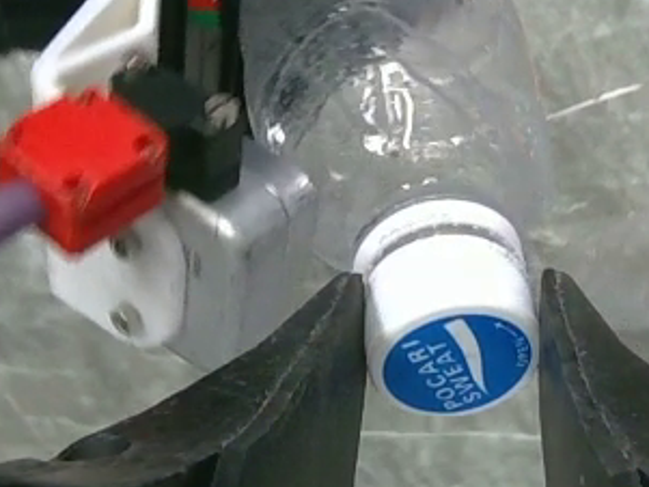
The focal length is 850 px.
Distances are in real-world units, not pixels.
Operator: Measure how far the spot at pixel (190, 74) and the spot at pixel (559, 136) are from each other. Round it.
Robot: 33 cm
Operator: Measure how far the spot at pixel (214, 14) and the spot at pixel (542, 296) are from each other. Round it.
Robot: 9 cm
Operator: Measure how far the spot at pixel (535, 414) and the spot at pixel (475, 253) are from each other. Round it.
Robot: 34 cm
Operator: how far away is the spot at pixel (190, 74) from the camera in this shot
Round it.
Robot: 18 cm
